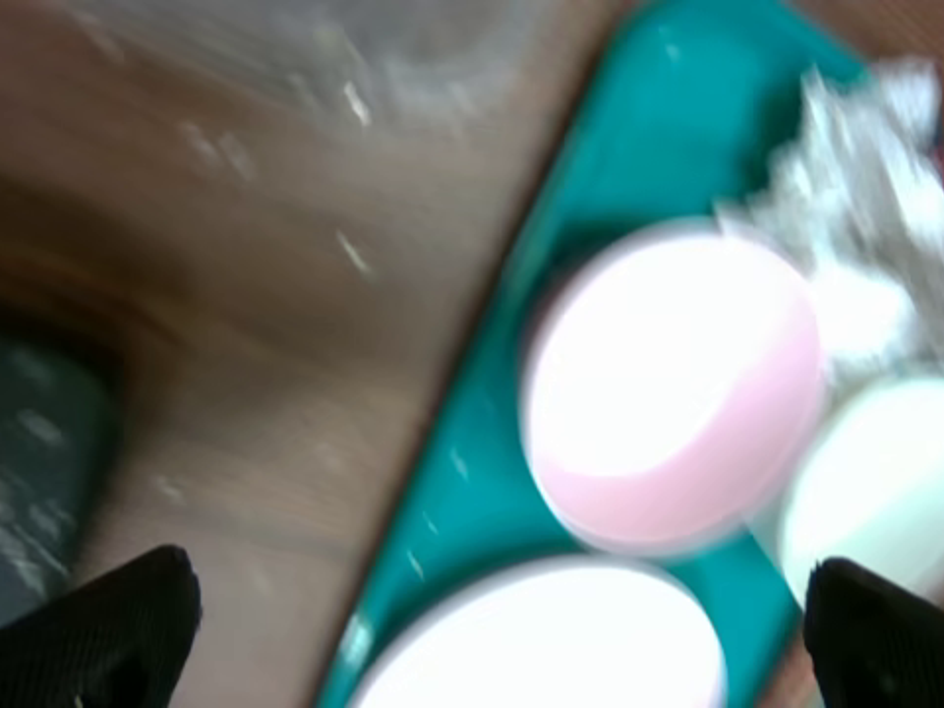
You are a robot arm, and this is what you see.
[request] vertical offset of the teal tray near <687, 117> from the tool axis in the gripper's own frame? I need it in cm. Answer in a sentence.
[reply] It's 4.7 cm up.
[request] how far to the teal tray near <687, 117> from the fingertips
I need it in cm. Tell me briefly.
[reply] 20.4 cm from the fingertips.
